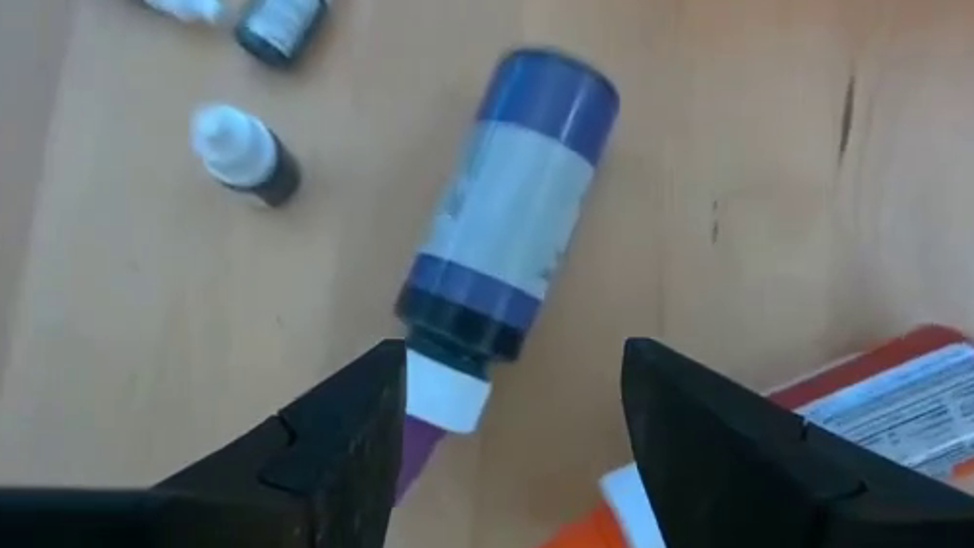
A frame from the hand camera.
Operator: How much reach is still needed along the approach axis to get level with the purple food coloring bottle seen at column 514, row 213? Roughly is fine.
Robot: Close to 2 in.
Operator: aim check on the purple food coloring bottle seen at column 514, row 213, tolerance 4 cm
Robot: Yes.
